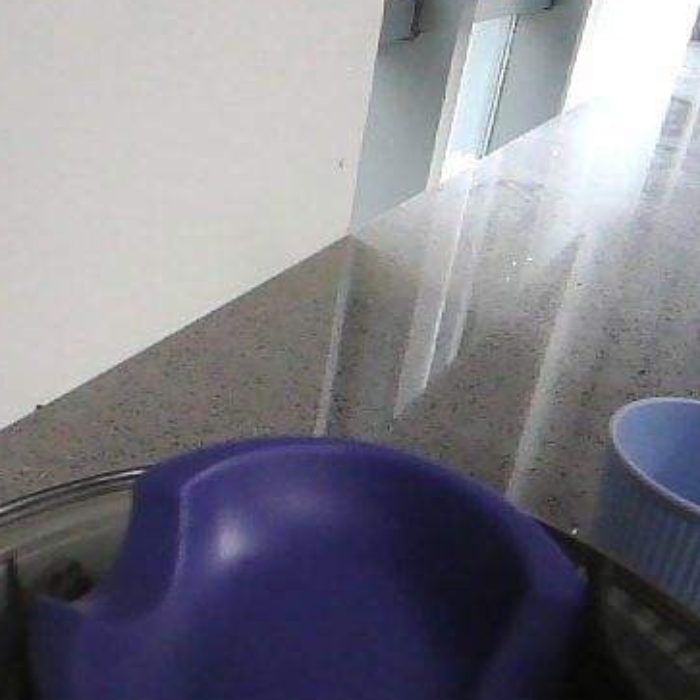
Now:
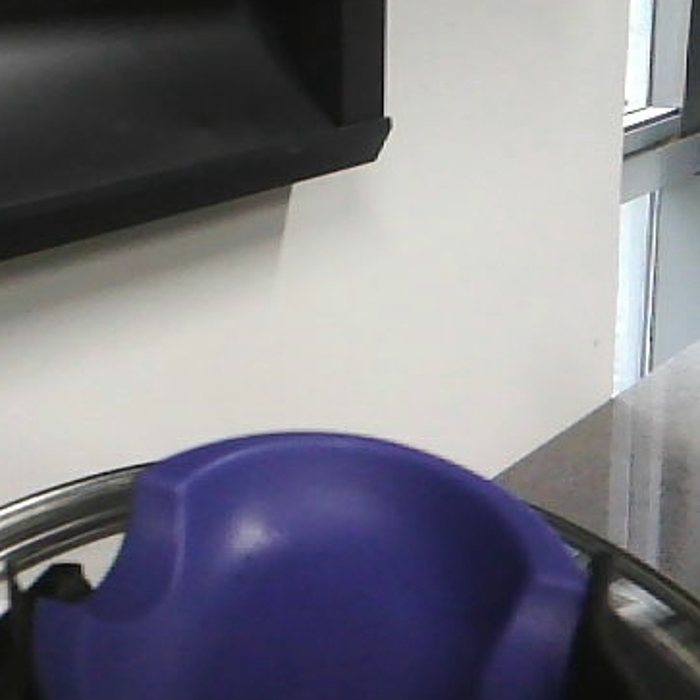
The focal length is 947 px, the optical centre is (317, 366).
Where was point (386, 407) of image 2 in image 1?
[96, 180]
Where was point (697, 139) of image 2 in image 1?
[411, 0]
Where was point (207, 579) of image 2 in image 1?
moved
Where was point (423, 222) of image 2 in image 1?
out of view
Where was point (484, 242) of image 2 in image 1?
out of view
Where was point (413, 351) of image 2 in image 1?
[139, 105]
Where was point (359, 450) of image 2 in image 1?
moved
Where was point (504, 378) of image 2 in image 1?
[245, 178]
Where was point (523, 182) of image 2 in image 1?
out of view
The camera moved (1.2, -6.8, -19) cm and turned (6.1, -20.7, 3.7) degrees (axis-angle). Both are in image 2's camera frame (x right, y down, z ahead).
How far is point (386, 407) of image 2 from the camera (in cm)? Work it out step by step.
In image 1: (96, 180)
Lens distortion: small
Corrected for the turn = (96, 180) rotated by (-6.1, 20.7, -3.7) degrees = (436, 290)
Disparity in y = 290 - 407 = -117 px
Pixels from centre = 290 - 366 = -76 px
Depth = (focal length · move down - pixels from centre · move ahead) / disparity = (947 · (-6.8) - (-76) · (-19)) / (-117) = (-6439.6 - 1444) / (-117) = -7883.6 / (-117) = 67.4 cm
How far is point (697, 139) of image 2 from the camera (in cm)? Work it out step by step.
In image 1: (411, 0)
Lens distortion: small
Corrected for the turn = (411, 0) rotated by (-6.1, 20.7, -3.7) degrees = (752, 64)
Disparity in y = 64 - 139 = -75 px
Pixels from centre = 64 - 366 = -302 px
Depth = (focal length · move down - pixels from centre · move ahead) / disparity = (947 · (-6.8) - (-302) · (-19)) / (-75) = (-6439.6 - 5738) / (-75) = -12177.6 / (-75) = 162.4 cm
